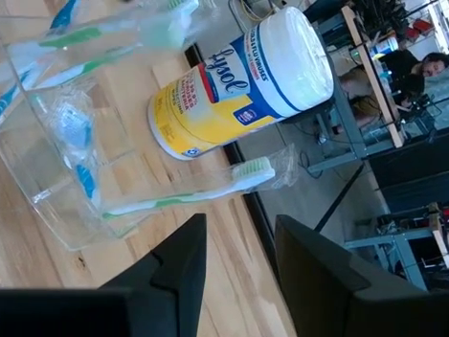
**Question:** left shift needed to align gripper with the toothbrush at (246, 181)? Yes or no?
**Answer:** no

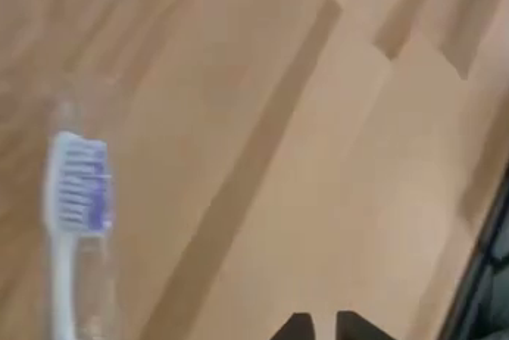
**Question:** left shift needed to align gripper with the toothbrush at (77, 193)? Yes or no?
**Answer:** yes

